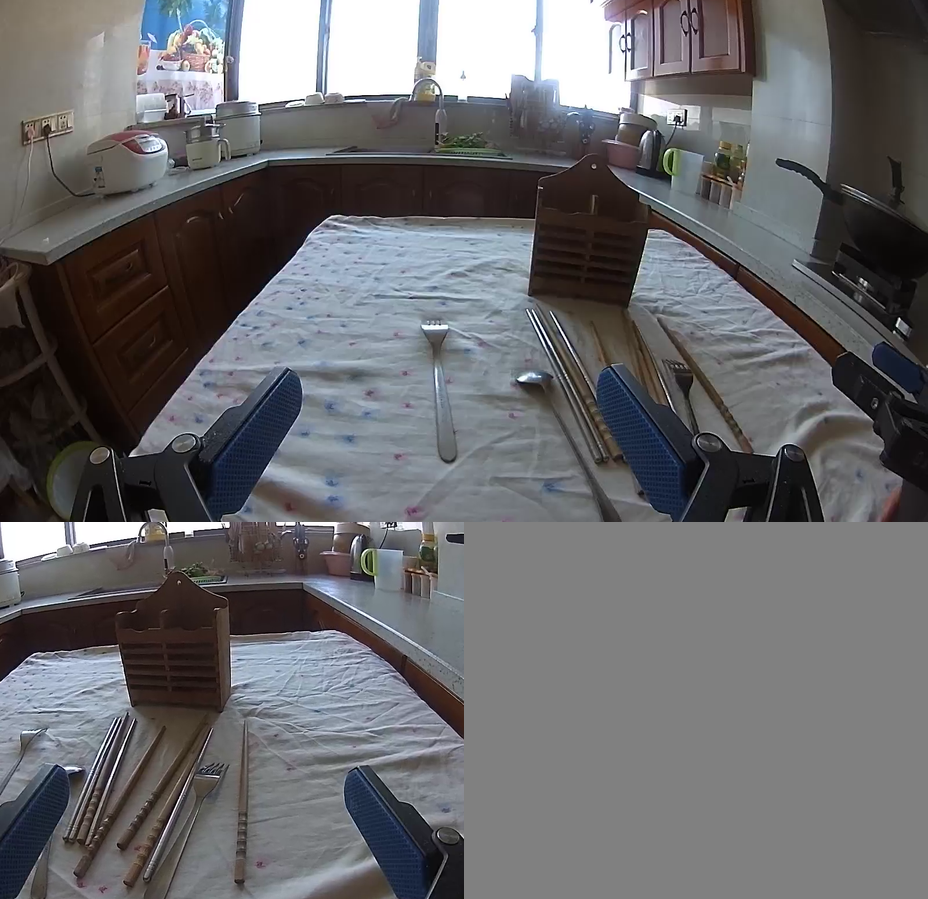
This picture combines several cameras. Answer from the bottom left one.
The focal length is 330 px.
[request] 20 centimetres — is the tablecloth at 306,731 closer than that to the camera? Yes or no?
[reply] No
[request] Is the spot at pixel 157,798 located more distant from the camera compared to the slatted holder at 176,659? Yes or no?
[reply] No
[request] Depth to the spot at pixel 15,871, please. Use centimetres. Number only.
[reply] 6.4
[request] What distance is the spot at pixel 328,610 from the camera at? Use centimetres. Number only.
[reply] 101.8
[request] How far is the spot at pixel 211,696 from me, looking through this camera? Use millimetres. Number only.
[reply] 445
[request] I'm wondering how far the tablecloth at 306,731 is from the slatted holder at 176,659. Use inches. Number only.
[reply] 7.6
